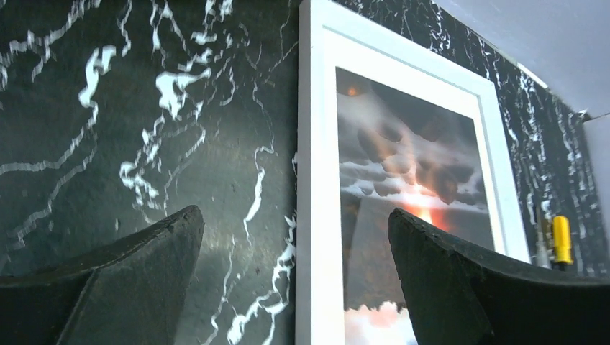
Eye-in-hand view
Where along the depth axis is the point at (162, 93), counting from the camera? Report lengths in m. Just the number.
0.248

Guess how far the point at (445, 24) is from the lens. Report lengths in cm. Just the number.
51.3

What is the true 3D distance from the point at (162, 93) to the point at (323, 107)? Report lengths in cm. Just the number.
14.6

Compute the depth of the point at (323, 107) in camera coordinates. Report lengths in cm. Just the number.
30.8

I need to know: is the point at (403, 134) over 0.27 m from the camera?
yes

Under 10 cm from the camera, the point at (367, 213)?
no

